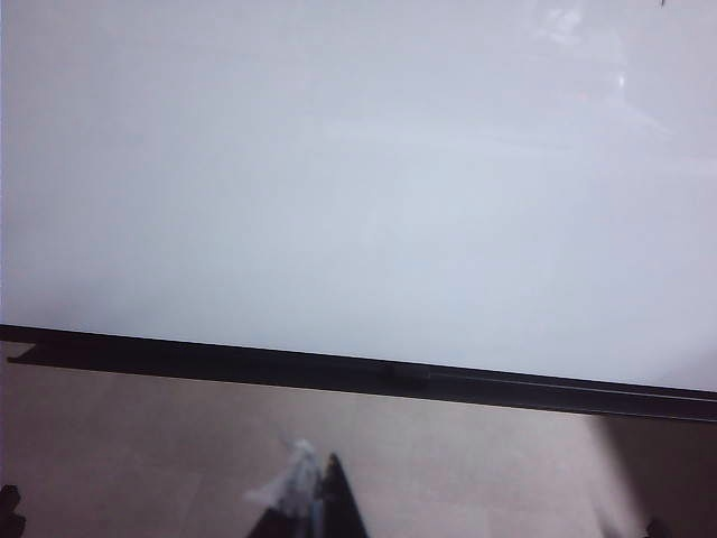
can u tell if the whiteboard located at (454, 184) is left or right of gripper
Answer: right
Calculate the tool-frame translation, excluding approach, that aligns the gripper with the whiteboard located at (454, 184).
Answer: 6.7 cm right and 4.0 cm down
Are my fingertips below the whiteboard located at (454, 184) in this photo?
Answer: yes
